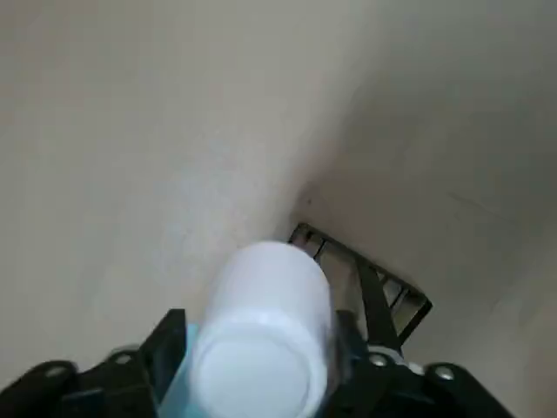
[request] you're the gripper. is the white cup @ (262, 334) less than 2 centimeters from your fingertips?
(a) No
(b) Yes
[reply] a
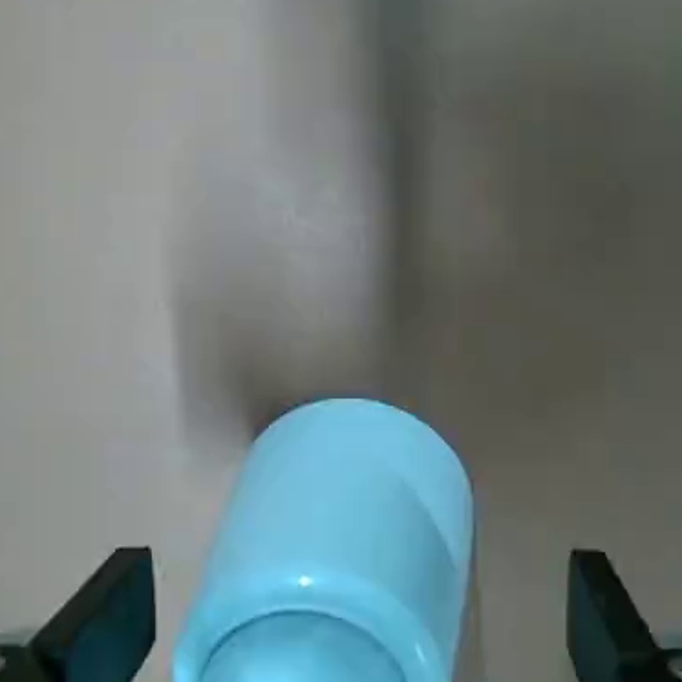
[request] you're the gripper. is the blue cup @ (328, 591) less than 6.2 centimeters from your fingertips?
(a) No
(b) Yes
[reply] b
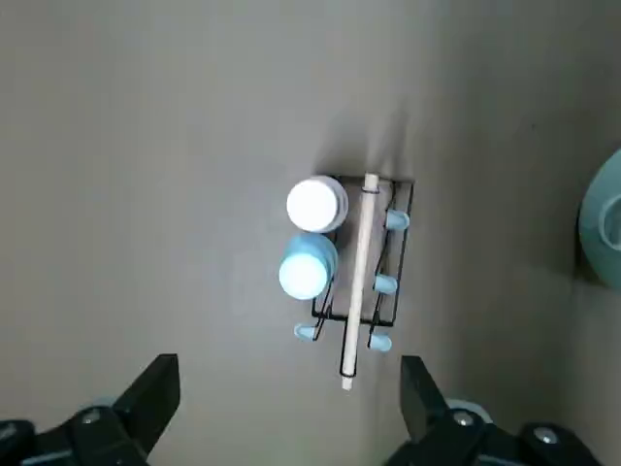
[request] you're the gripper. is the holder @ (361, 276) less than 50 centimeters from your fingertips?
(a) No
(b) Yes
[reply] b
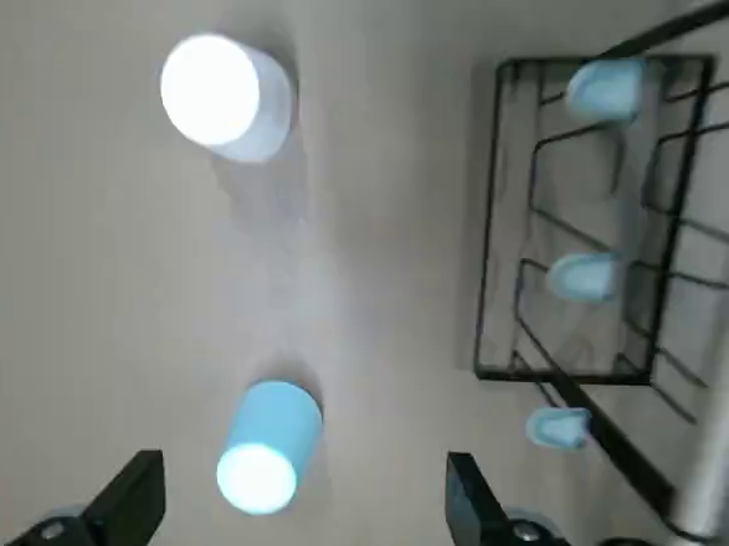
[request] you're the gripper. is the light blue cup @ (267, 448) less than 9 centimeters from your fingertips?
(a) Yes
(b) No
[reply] b
